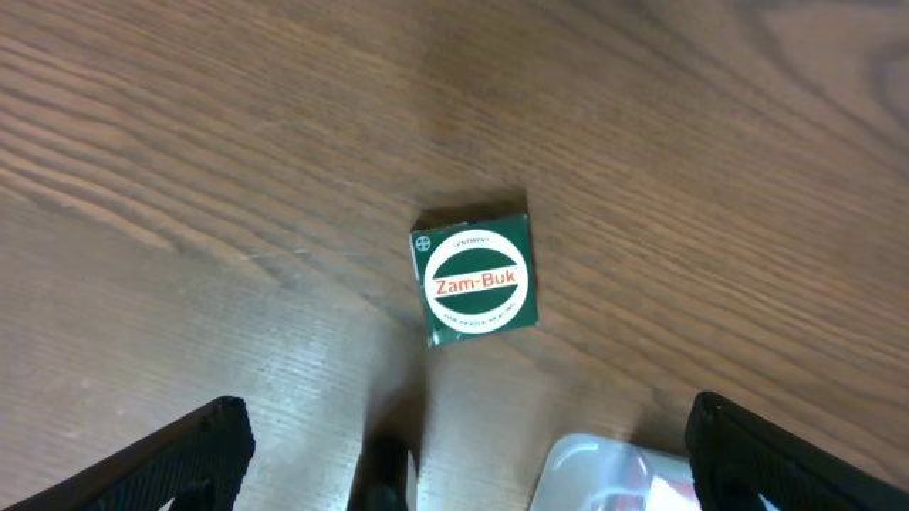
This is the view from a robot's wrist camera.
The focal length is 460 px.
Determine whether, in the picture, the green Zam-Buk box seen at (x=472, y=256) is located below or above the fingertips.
The green Zam-Buk box seen at (x=472, y=256) appears above the fingertips in the picture.
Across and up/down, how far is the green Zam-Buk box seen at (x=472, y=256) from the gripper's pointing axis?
1 centimeter to the right / 4 centimeters down.
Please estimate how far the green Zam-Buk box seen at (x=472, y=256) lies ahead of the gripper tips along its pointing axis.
Approx. 15 centimeters.
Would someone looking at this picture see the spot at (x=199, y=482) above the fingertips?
No.
